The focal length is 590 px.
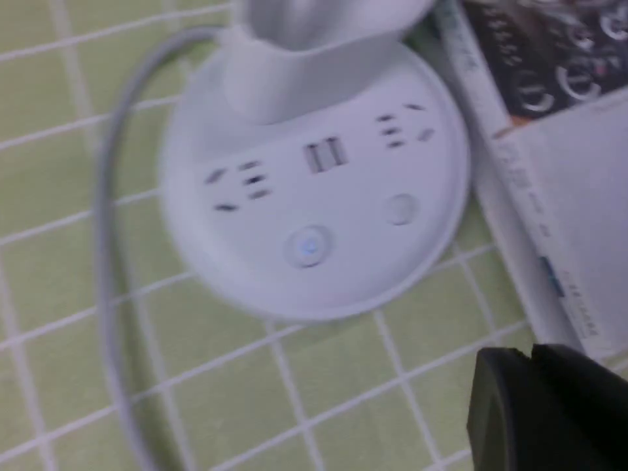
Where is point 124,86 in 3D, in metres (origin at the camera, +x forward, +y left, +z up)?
(0.270, 0.087, 0.069)

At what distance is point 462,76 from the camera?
28.0cm

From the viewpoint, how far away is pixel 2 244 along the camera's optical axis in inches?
9.66

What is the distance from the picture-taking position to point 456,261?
28.4 cm

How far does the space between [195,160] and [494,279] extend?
5.95 inches

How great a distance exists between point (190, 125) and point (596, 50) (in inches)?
7.86

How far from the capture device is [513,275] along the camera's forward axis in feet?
0.899

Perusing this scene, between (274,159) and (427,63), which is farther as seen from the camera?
(427,63)

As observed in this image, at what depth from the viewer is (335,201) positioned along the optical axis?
0.246m

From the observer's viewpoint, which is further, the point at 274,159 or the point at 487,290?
the point at 487,290

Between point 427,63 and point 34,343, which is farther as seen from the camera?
point 427,63

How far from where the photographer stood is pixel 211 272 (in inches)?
9.06

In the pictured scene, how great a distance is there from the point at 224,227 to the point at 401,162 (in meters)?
0.083

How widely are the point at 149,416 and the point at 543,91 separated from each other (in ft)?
0.747

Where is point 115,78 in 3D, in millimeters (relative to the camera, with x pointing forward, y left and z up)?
(271, 91, 72)

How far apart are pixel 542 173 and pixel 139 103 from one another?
0.186m

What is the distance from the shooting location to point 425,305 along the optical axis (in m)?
0.276

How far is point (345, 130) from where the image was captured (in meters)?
0.256

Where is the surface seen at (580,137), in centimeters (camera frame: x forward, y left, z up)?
(27.8, -12.3, 4.5)

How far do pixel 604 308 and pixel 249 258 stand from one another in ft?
0.505

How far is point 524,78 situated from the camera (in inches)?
10.96
